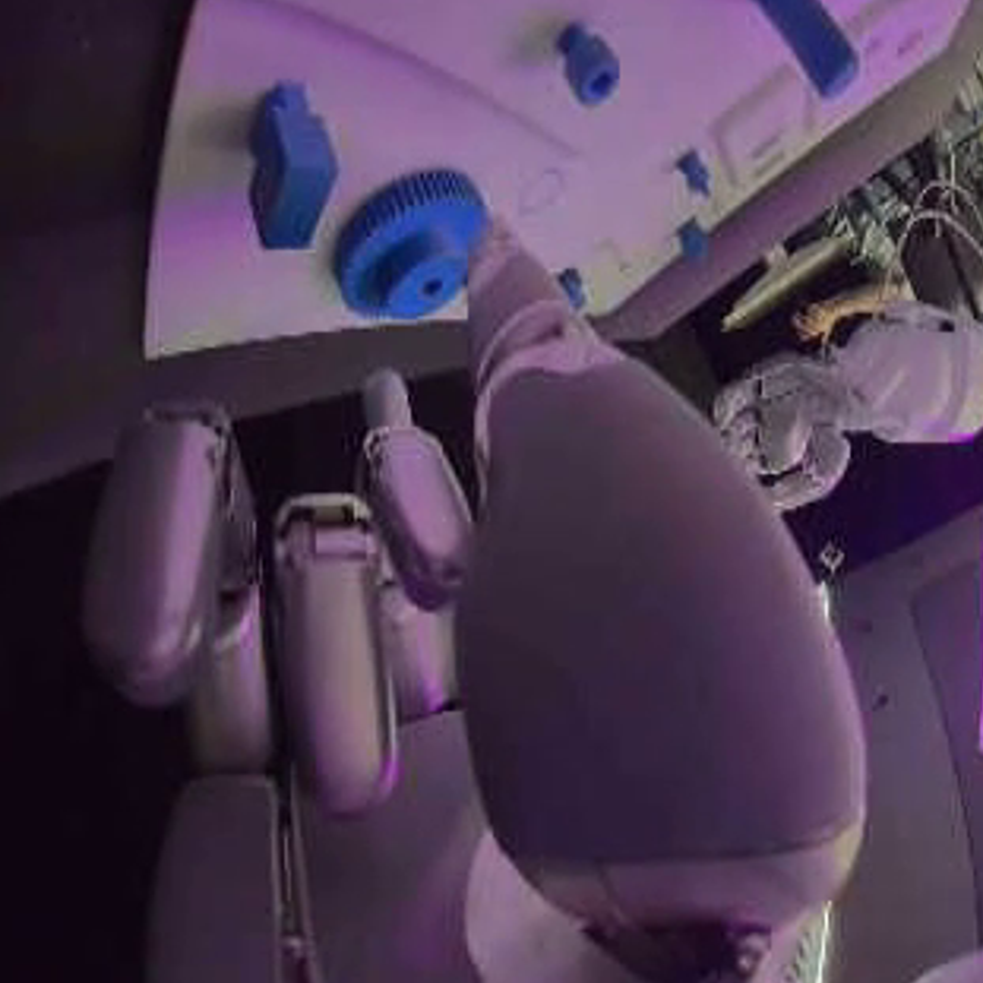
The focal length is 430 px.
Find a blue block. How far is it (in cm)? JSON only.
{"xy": [295, 175], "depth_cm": 7.1}
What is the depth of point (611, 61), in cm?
9.2
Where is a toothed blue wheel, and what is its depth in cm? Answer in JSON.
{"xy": [406, 254], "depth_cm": 13.2}
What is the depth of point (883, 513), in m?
1.99
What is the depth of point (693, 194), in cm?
25.6
